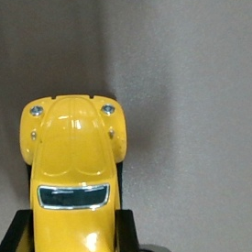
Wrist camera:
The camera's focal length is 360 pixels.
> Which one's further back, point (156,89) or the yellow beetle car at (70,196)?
Of point (156,89) and the yellow beetle car at (70,196), the one farther from the camera is point (156,89).
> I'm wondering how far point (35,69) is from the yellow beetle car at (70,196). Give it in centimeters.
Point (35,69) lies at a distance from the yellow beetle car at (70,196) of about 5.8 centimetres.
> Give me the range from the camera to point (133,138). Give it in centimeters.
Relative to the camera, point (133,138) sits at a depth of 16.8 centimetres.
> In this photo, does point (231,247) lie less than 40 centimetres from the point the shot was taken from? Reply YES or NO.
YES
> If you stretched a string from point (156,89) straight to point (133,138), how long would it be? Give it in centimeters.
The estimated distance from point (133,138) to point (156,89) is 2.5 centimetres.
